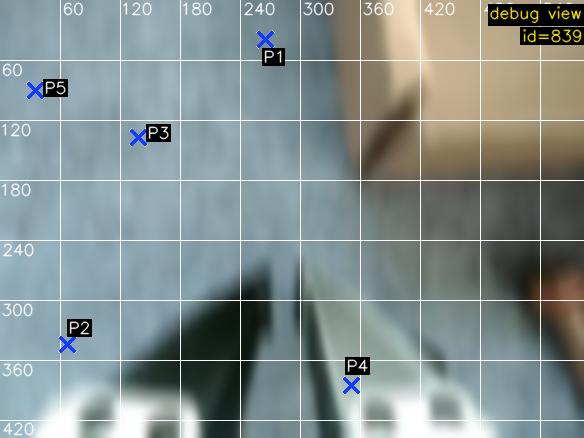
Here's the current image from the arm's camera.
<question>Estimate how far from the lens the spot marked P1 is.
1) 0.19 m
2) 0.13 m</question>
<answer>2) 0.13 m</answer>
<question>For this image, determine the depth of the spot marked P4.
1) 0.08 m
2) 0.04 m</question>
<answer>1) 0.08 m</answer>
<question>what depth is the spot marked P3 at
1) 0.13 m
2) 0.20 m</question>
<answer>1) 0.13 m</answer>
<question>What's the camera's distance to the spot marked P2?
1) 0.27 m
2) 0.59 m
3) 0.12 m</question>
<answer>3) 0.12 m</answer>
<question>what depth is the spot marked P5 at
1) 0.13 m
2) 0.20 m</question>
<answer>1) 0.13 m</answer>
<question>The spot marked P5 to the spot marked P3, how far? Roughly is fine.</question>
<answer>0.04 m</answer>
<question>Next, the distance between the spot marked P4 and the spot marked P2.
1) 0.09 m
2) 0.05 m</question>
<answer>1) 0.09 m</answer>
